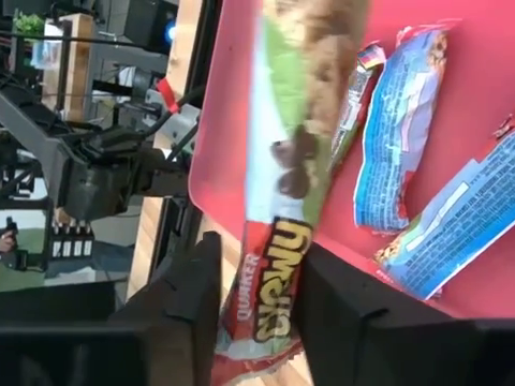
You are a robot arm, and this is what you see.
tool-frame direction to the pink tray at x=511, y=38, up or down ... up
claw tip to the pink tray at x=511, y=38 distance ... 16.9 centimeters
